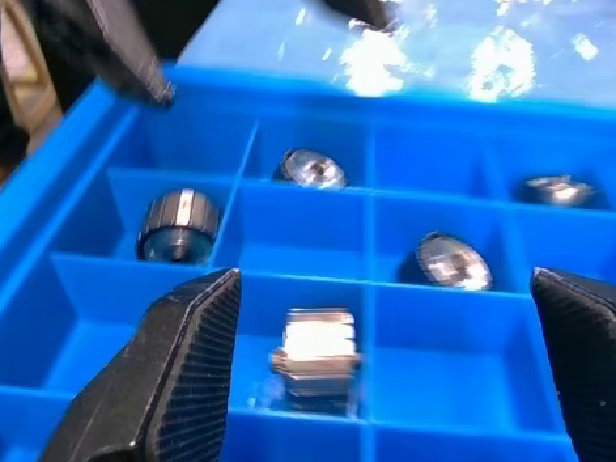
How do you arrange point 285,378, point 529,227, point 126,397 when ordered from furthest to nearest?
point 529,227 → point 285,378 → point 126,397

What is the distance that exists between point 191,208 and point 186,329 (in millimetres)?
126

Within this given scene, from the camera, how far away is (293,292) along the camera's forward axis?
181 mm

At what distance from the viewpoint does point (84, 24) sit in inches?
4.70

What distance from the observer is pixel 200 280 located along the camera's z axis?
96mm

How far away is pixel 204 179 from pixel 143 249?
0.037 m

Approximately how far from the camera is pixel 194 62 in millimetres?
377

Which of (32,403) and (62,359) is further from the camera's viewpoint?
(62,359)

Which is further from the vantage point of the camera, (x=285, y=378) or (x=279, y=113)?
(x=279, y=113)

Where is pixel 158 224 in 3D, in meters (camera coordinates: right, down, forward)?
(-0.054, -0.002, 0.192)

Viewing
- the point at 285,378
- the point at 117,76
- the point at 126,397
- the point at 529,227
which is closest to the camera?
the point at 126,397

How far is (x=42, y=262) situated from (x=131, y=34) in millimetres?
86

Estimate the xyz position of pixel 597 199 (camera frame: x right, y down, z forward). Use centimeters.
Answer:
(13.1, -1.4, 23.0)

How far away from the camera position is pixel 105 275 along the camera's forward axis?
177 mm

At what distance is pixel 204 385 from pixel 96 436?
20 millimetres

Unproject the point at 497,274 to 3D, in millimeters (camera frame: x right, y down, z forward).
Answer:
(76, 17, 204)

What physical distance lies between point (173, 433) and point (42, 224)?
0.445 ft

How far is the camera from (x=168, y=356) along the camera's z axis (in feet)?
0.231

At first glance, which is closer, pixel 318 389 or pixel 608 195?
pixel 318 389

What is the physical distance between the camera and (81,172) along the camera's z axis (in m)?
0.204

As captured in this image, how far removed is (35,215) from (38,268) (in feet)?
0.061

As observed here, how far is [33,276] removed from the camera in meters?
0.165

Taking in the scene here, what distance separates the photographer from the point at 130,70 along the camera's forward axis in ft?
0.396
